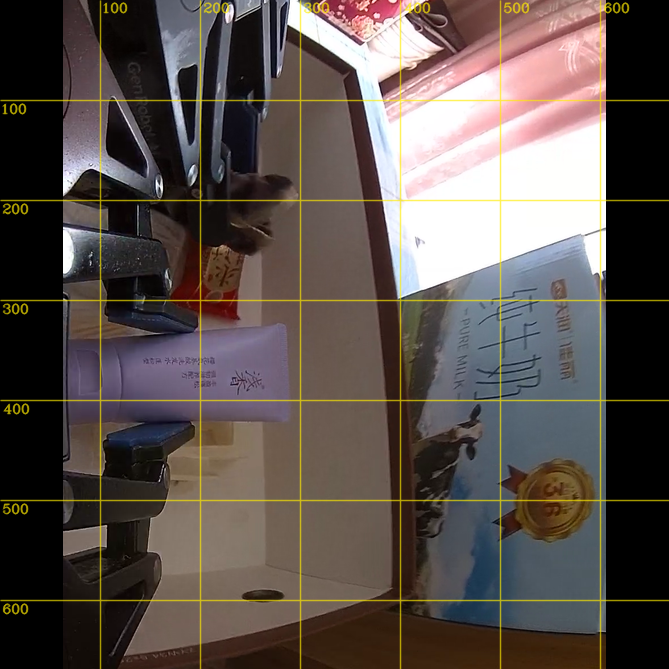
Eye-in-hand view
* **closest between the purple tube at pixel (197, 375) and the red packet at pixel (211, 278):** The purple tube
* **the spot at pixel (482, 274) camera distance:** 34 cm
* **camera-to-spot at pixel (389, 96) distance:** 154 cm
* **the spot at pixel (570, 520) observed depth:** 18 cm
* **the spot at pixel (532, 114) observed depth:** 117 cm
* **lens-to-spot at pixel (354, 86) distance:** 28 cm
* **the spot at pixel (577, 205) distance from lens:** 125 cm
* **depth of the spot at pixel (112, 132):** 7 cm
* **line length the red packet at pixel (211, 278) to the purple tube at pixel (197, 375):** 14 cm
